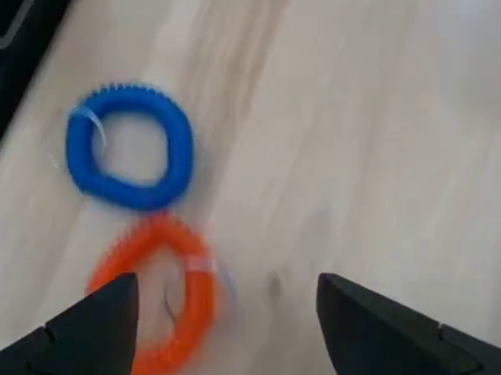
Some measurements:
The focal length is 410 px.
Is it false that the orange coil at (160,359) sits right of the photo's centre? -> yes
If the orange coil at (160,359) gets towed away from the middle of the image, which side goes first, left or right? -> left
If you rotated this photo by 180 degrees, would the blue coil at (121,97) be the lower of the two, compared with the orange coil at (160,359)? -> yes
